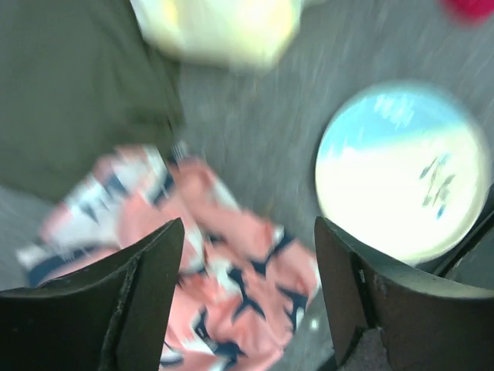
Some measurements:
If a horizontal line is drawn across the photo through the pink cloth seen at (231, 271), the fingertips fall above it.
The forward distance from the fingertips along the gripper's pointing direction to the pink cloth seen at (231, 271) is 5.9 cm.
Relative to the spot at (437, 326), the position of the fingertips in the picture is higher.
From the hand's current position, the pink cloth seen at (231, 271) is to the left.
